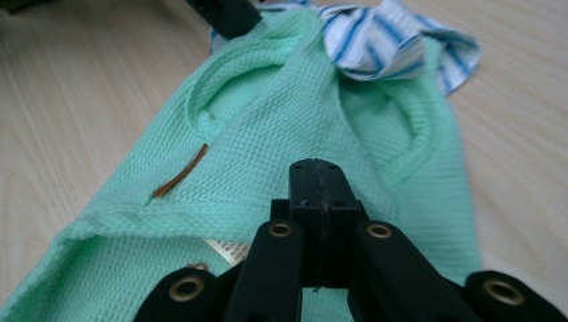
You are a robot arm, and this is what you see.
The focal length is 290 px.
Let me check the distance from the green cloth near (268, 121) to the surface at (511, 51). 16 centimetres
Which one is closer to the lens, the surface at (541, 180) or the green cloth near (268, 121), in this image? the green cloth near (268, 121)
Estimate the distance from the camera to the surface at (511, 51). 17 centimetres
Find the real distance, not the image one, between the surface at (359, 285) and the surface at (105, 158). 15 centimetres
